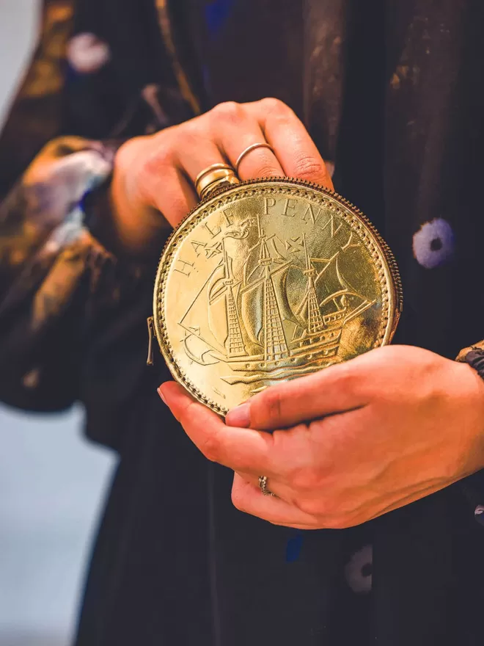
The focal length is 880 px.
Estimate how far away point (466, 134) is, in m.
0.420
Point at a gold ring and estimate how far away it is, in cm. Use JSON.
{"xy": [214, 179], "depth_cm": 43.1}
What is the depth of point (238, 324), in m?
0.411
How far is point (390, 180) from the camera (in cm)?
43.4
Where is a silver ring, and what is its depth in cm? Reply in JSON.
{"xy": [248, 150], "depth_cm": 42.2}
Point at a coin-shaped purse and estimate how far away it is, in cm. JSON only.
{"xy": [271, 288], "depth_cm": 41.0}
